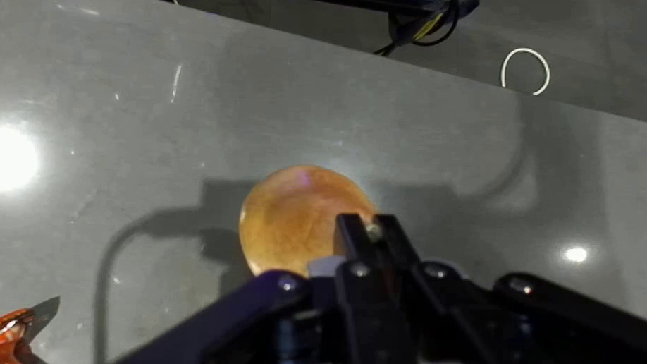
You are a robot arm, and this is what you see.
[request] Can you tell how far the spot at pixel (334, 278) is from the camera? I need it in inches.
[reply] 5.2
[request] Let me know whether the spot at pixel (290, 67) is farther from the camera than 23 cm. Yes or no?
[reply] Yes
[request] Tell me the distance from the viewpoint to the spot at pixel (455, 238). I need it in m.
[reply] 0.367
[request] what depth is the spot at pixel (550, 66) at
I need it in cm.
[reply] 180.1
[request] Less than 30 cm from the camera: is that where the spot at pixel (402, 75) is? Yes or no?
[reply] No
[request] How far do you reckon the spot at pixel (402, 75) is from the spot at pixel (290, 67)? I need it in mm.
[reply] 86
